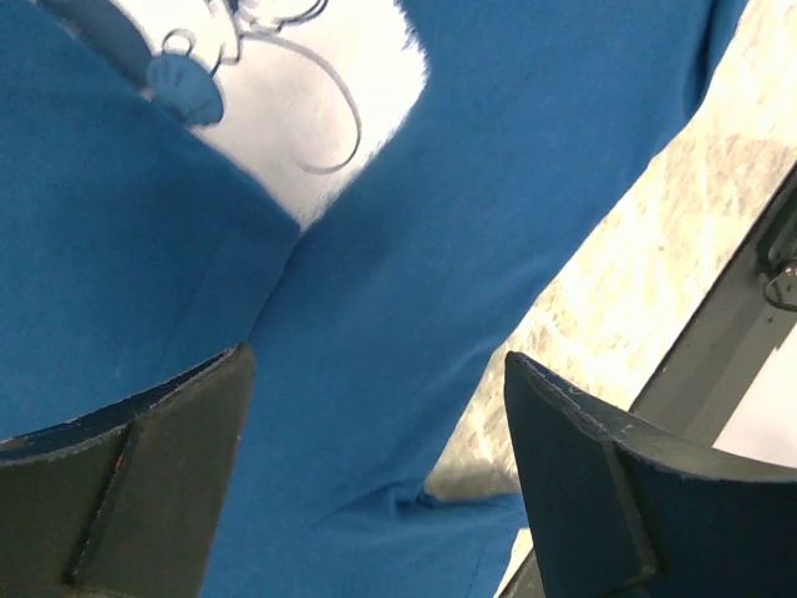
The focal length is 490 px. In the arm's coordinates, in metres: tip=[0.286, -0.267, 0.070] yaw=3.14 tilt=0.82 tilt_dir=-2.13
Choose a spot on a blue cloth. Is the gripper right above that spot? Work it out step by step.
Blue cloth: pixel (145, 261)
Spot straight below the gripper: (315, 320)
Error right in the image ≈ -0.059 m
Error up in the image ≈ 0.028 m
Image right, in the arm's axes = (cos(yaw), sin(yaw)) = (cos(3.14), sin(3.14)) = (-1.000, 0.002)
Image up, in the arm's axes = (-sin(yaw), cos(yaw)) = (-0.002, -1.000)
Move = error right × image right + error up × image up = -0.059 × (-1.000, 0.002) + 0.028 × (-0.002, -1.000) = (0.059, -0.028) m
Goal = tip + move = (0.286, -0.267) + (0.059, -0.028) = (0.345, -0.295) m
Distance to move = √(0.059² + (-0.028)²) = 0.065 m
Lined up (within 0.02 m)? 0.065 ≥ 0.02, so no
